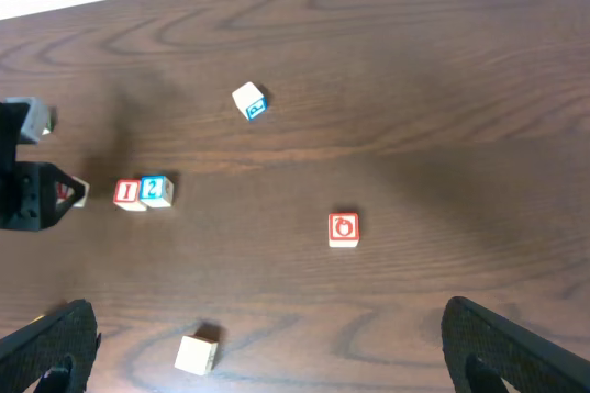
> will need to grip the block at (197, 349), how wide is it
Use inches. Digits only.
1.4
